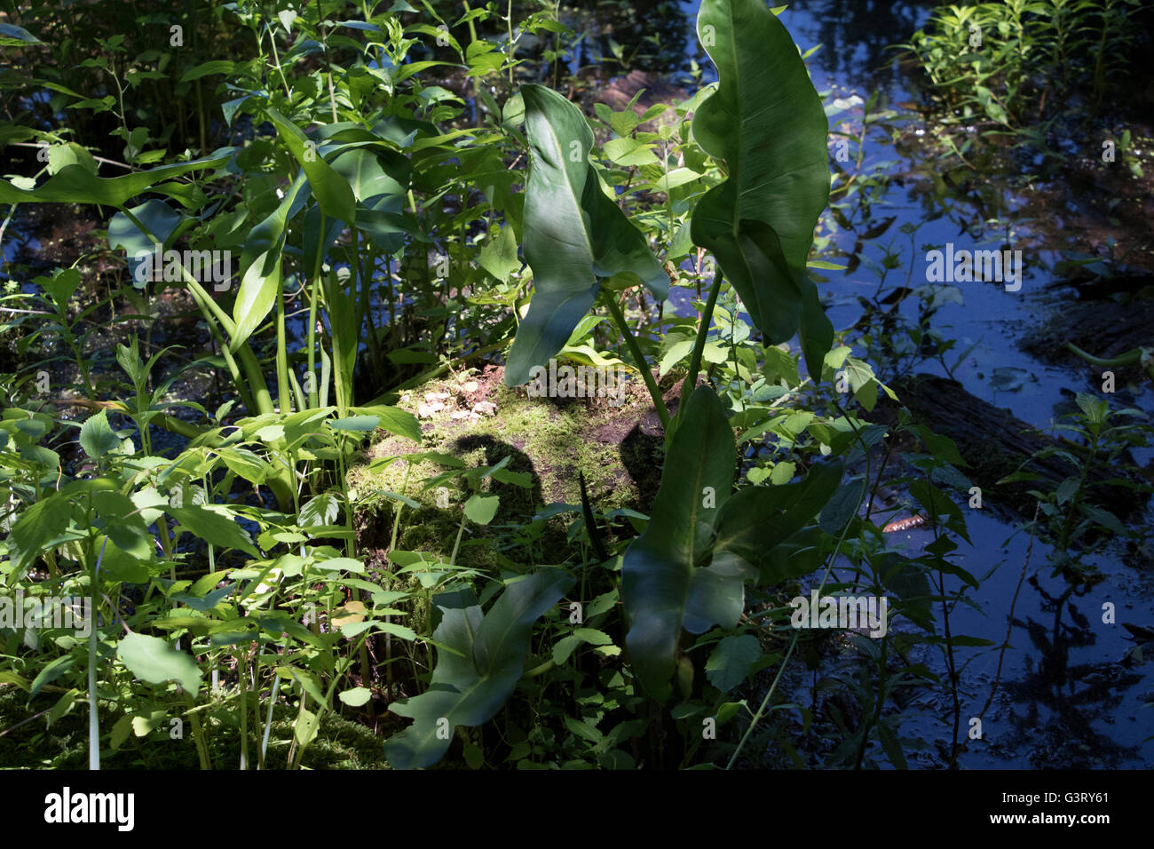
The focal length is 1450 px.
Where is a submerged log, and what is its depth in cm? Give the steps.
Location: (1000, 448)
Edge pixels: (892, 388), (1134, 511)
Size in the image = √((1134 - 892)² + (511 - 388)²) = 271 px
Physical size ≈ 44.8 cm
Distance from the camera = focal length · physical size / size in the image = 1450 · 44.8 / 271 = 239.7 cm
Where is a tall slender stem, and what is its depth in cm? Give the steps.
Location: (700, 342)
Edge pixels: (679, 416), (720, 269)
Size in the image = √((720 - 679)² + (416 - 269)²) = 153 px
Physical size ≈ 18.3 cm
Distance from the camera = focal length · physical size / size in the image = 1450 · 18.3 / 153 = 173.4 cm
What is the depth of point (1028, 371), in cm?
259.6
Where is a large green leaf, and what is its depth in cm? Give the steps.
Location: (683, 548)
Edge pixels: (653, 695), (714, 392)
Size in the image = √((714 - 653)² + (695 - 392)²) = 309 px
Physical size ≈ 34.2 cm
Distance from the camera = focal length · physical size / size in the image = 1450 · 34.2 / 309 = 160.5 cm
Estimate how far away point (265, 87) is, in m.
2.262
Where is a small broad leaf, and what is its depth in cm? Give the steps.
Location: (472, 665)
Edge pixels: (396, 767), (550, 568)
Size in the image = √((550 - 396)² + (767 - 568)²) = 252 px
Physical size ≈ 28.5 cm
Distance from the camera = focal length · physical size / size in the image = 1450 · 28.5 / 252 = 164.0 cm
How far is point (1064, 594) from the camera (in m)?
2.090
